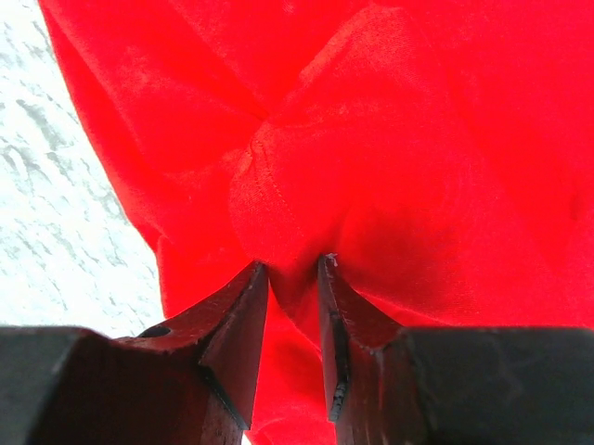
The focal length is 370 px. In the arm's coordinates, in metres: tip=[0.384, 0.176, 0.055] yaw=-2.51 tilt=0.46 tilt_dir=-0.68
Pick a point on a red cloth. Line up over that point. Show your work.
Red cloth: pixel (409, 138)
Spot straight below the gripper: (291, 265)
Gap right in the picture ≈ 0.044 m
Gap up in the picture ≈ 0.050 m
Picture right, in the arm's axes = (cos(yaw), sin(yaw)) = (cos(-2.51), sin(-2.51)) = (-0.807, -0.590)
Picture up, in the arm's axes = (-sin(yaw), cos(yaw)) = (0.590, -0.807)
Move = gap right · picture right + gap up · picture up = 0.044 · (-0.807, -0.590) + 0.050 · (0.590, -0.807) = (-0.006, -0.066) m
New position = tip + move = (0.384, 0.176) + (-0.006, -0.066) = (0.378, 0.110) m
Distance to move = √((-0.006)² + (-0.066)²) = 0.066 m
Lined up already (within 0.02 m)? 0.066 ≥ 0.02, so no
